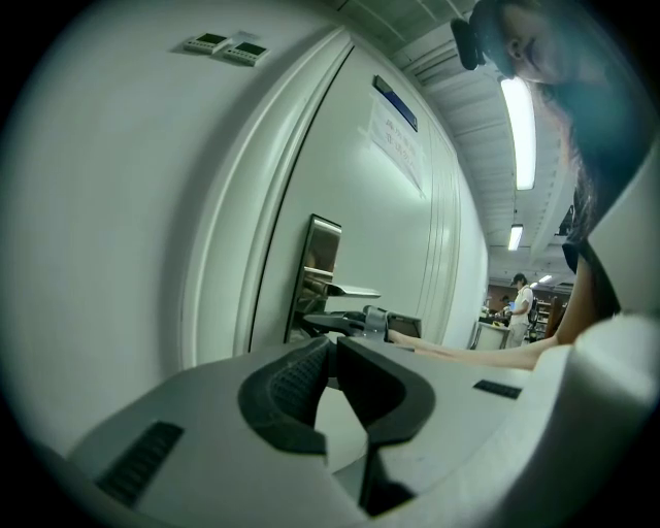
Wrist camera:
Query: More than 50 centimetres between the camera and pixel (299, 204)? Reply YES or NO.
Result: NO
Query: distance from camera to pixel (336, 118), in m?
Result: Around 0.300 metres.
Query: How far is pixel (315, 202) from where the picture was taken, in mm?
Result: It's 286 millimetres away.
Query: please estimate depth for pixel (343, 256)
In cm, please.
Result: Maybe 33.1 centimetres.
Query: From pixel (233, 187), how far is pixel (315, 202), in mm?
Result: Just about 146 millimetres.
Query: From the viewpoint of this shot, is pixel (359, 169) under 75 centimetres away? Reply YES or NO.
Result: YES
